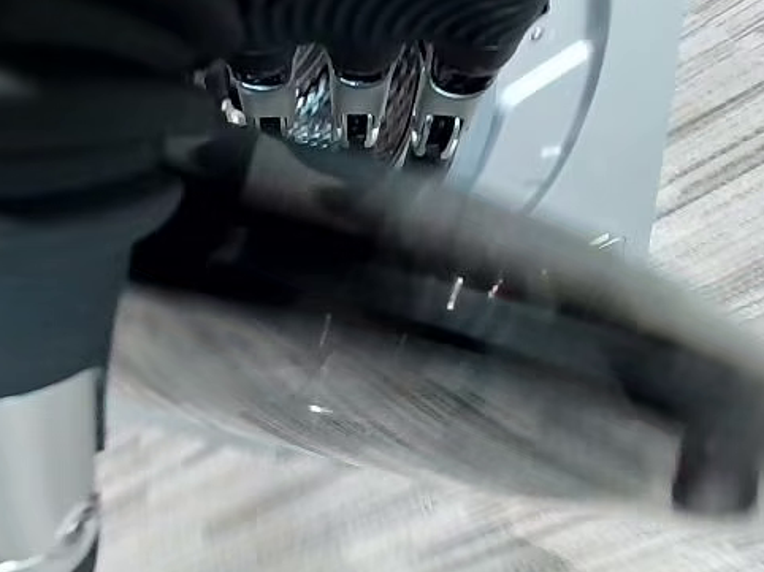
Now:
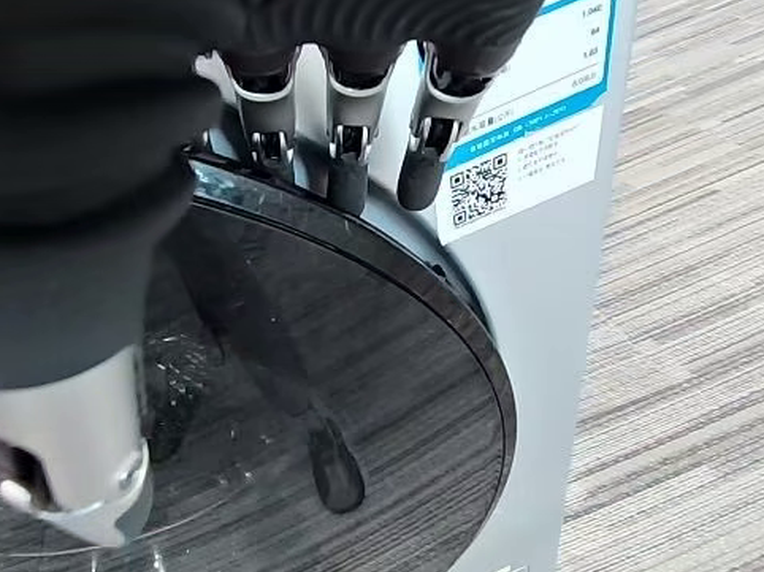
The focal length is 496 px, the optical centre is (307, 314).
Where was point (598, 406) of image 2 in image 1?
[694, 111]
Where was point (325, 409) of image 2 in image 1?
hidden
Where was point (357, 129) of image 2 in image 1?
on the gripper
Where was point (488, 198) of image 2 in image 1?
out of view
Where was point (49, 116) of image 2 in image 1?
on the gripper
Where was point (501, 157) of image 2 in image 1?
out of view
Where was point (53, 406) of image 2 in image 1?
on the gripper
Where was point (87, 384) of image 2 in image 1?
on the gripper
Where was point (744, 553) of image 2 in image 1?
out of view
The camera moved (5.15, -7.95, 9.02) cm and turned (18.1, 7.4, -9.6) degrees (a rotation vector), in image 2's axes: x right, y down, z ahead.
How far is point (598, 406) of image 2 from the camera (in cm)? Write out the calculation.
Same point in image 1: (694, 111)
Lens distortion: small
Without the rotation = (694, 111) rotated by (-18.1, -7.4, 9.6) degrees = (595, 339)
Parallax in y = 339 − 406 = -67 px
Pixels from centre = 339 − 314 = 25 px
Depth = (focal length × move down − pixels from centre × move ahead) / parallax = (496 × (-7.95) − 25 × 9.02) / (-67) = (-3943.2 − 225.5) / (-67) = -4168.7 / (-67) = 62.2 cm
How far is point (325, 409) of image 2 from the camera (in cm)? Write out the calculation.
Same point in image 1: hidden, so can't triangulate
Estimated depth ≈ 19.3 cm
